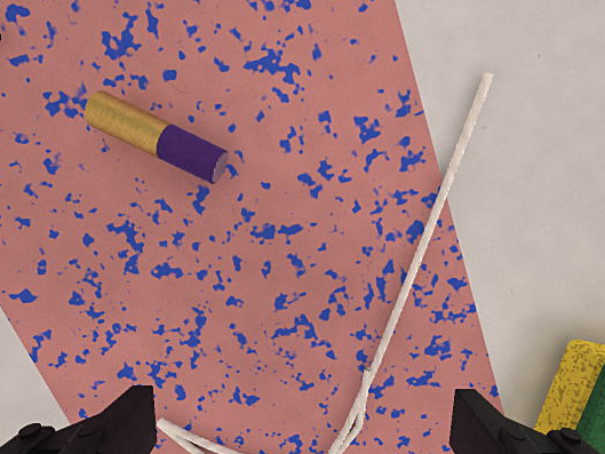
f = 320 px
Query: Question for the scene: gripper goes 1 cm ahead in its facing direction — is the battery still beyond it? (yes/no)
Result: yes
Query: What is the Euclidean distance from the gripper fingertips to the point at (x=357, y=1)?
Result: approx. 15.4 cm
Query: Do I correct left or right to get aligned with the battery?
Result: left
